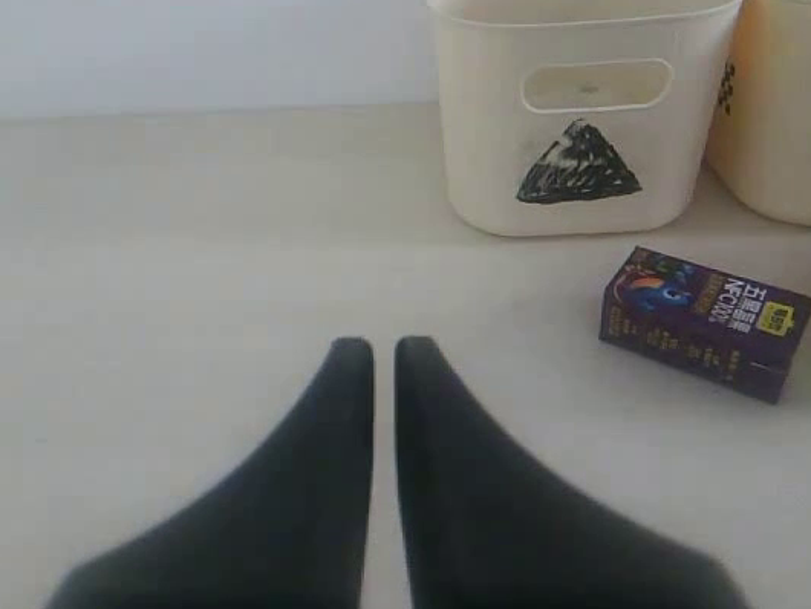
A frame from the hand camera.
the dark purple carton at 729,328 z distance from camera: 0.356 meters
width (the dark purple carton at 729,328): 0.055 meters
